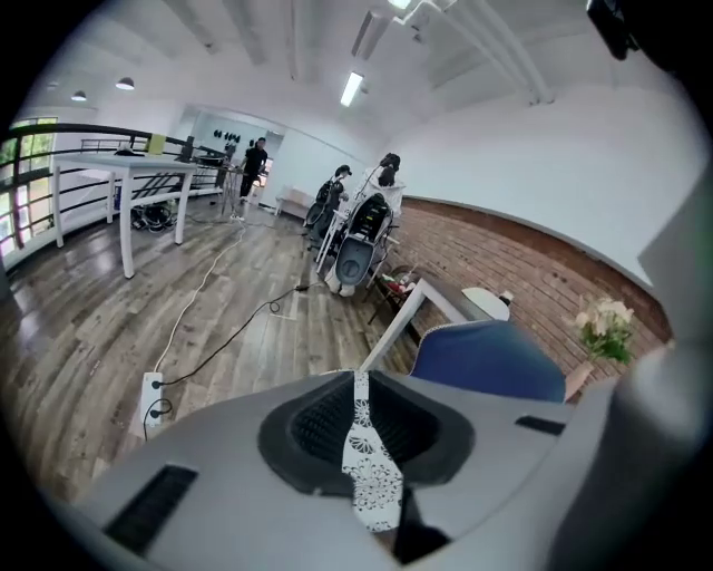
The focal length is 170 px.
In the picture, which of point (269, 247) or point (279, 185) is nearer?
point (269, 247)

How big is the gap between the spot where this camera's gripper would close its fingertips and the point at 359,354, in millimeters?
1170

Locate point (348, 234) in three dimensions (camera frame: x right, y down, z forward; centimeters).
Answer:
(-7.6, -45.2, 143.7)

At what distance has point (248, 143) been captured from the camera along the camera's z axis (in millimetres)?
4102

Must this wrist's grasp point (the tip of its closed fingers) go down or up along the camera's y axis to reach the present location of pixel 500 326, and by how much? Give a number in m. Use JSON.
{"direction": "down", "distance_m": 0.062}

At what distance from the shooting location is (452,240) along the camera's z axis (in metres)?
1.562

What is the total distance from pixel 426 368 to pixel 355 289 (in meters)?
1.656

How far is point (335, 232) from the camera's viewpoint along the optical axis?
1.887 meters

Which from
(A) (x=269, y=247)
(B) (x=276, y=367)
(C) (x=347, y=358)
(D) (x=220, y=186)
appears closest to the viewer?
(B) (x=276, y=367)

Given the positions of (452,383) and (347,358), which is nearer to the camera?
(452,383)

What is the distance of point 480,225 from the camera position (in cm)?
129.2

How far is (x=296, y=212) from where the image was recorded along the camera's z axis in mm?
4005

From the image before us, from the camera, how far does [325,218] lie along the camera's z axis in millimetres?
2285

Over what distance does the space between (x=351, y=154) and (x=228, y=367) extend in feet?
16.132

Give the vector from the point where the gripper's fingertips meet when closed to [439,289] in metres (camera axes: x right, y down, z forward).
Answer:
(0.333, -0.041, 0.546)

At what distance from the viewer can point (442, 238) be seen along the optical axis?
5.533 feet

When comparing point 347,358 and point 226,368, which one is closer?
point 226,368

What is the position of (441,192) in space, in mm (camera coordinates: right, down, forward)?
(973, -1080, 1674)

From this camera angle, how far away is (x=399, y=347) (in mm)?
1461

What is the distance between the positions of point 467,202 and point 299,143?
4.226 metres

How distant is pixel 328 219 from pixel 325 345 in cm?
175.5

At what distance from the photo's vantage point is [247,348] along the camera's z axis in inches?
32.40

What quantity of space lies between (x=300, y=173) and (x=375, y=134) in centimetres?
224.5

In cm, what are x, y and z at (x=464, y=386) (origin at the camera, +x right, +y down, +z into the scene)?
(28.9, 27.0, 37.2)

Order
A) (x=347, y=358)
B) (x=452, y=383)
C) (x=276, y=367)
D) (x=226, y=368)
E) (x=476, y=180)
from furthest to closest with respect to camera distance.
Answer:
(x=476, y=180)
(x=347, y=358)
(x=276, y=367)
(x=226, y=368)
(x=452, y=383)

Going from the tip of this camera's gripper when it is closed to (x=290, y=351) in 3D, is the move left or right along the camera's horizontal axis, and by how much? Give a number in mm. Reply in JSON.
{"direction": "left", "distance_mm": 412}

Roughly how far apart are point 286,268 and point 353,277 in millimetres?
774
